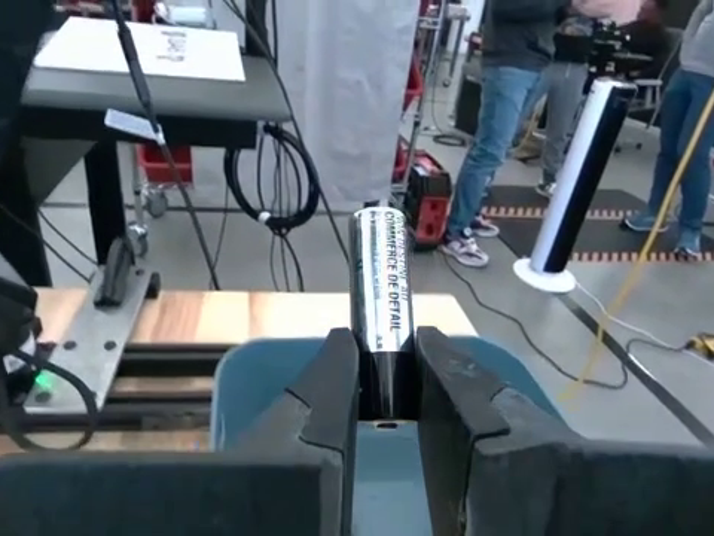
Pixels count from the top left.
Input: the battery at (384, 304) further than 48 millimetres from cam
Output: yes
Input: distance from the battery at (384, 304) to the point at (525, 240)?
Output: 2813 millimetres
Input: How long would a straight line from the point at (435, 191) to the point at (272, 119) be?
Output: 1720 millimetres
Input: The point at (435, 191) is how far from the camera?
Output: 2265 millimetres
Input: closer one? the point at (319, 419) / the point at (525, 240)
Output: the point at (319, 419)
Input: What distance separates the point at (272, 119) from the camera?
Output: 618 millimetres
